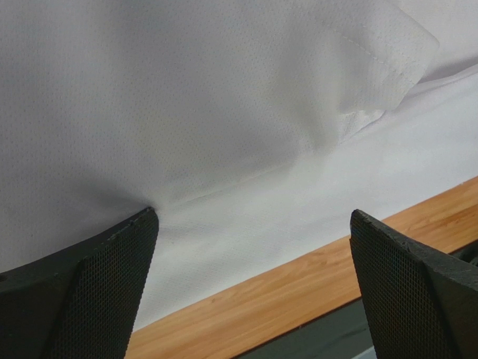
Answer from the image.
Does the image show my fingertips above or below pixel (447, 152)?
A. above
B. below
B
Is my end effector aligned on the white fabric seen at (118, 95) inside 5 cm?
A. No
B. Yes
A
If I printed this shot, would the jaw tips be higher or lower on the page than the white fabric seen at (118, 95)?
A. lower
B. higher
A
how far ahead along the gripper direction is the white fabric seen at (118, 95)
1.5 cm.
